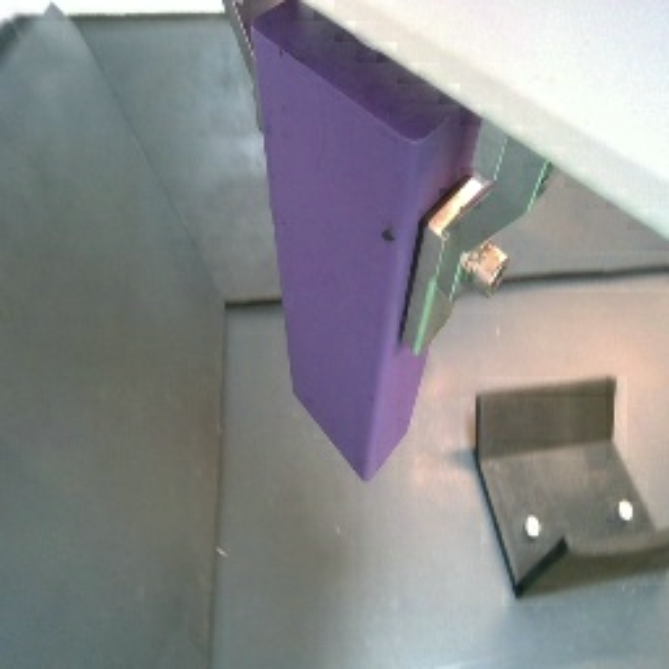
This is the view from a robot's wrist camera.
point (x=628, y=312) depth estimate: 42.1 centimetres
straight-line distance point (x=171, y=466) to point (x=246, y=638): 9.8 centimetres
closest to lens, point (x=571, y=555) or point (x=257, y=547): Point (x=571, y=555)
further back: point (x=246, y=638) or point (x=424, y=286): Point (x=246, y=638)
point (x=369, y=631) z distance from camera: 26.8 centimetres
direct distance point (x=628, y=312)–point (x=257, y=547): 40.7 centimetres
